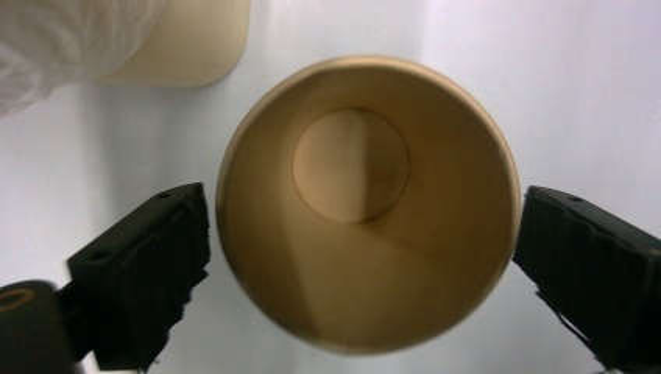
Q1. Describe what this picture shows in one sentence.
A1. A round, hollow tan object sits between two black gripper fingers over a white surface, with a cream object and some whitish wrinkled material at the upper left.

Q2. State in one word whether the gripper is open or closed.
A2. Open

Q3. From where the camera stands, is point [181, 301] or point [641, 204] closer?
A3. point [181, 301]

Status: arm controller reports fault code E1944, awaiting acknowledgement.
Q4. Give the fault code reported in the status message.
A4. E1944

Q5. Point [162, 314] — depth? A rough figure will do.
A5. approximately 7 cm

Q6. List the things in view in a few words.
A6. Round tan hollow object, black gripper fingers, cream object, whitish wrinkled material, white surface

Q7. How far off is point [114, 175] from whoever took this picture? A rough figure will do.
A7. approximately 16 cm

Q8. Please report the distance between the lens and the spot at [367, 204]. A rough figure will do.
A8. approximately 16 cm

